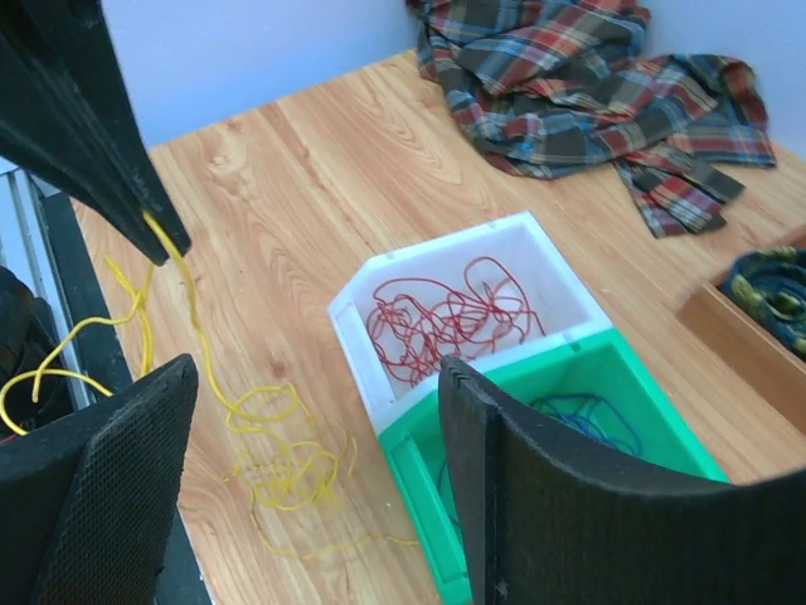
[request] Is the straight-line distance from the robot's fingertips to the white bin at [510, 240] more than 18 cm? Reply YES or NO.
[reply] YES.
[request] jaws left of the green plastic bin at [595, 366]? Reply YES or NO.
[reply] YES.
[request] I need the image direction: is the white bin at [510, 240] up or down from the green plastic bin at [595, 366] in this shot?
[reply] Up.
[request] After a forward step of 8.3 cm, would the gripper's fingertips sit short of the green plastic bin at [595, 366]? Reply YES or NO.
[reply] YES.
